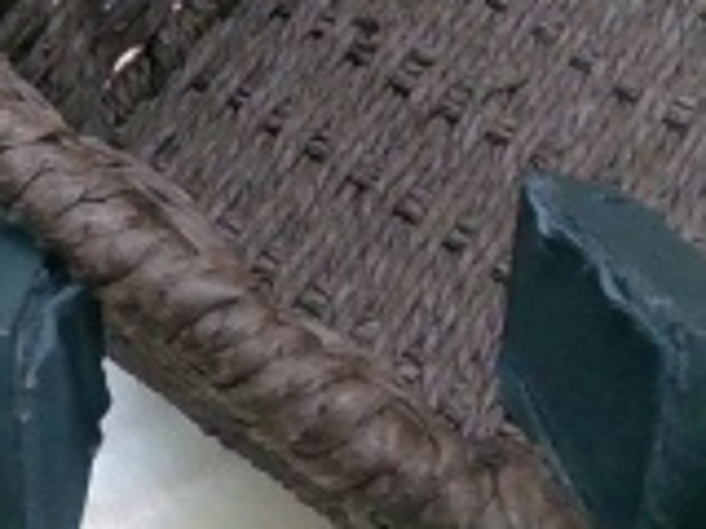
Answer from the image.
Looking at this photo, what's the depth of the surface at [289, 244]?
0.192 meters.
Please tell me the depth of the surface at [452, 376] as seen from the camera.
0.185 meters.
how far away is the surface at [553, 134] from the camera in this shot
0.203 meters.
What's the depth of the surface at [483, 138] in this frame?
0.201 meters.
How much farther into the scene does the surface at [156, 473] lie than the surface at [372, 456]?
0.110 meters.
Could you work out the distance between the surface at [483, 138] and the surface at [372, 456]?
0.133 meters.
